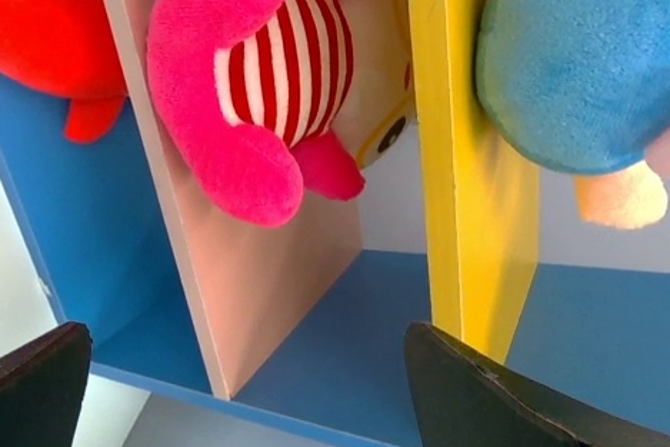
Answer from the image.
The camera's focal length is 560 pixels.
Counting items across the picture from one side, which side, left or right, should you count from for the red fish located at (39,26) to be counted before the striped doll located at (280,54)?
Left
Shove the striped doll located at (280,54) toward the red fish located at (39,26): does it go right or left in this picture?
Left
